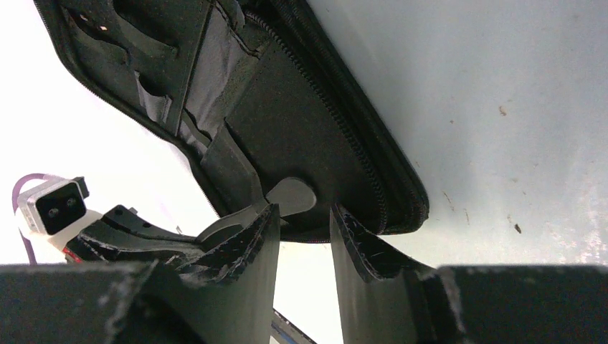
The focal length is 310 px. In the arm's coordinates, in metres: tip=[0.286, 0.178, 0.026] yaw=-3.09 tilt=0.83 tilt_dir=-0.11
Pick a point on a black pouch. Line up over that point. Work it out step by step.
Black pouch: at (222, 71)
Spot straight below the gripper: (316, 200)
Error right in the image ≈ -0.065 m
Error up in the image ≈ 0.046 m
Image right, in the arm's axes = (cos(yaw), sin(yaw)) = (cos(-3.09), sin(-3.09)) = (-0.999, -0.052)
Image up, in the arm's axes = (-sin(yaw), cos(yaw)) = (0.052, -0.999)
Move = error right · image right + error up · image up = -0.065 · (-0.999, -0.052) + 0.046 · (0.052, -0.999) = (0.067, -0.043) m
Goal = tip + move = (0.286, 0.178) + (0.067, -0.043) = (0.353, 0.135) m
Distance to move = √(0.067² + (-0.043)²) = 0.080 m
Lined up before moving (within 0.02 m)? 0.080 ≥ 0.02, so no
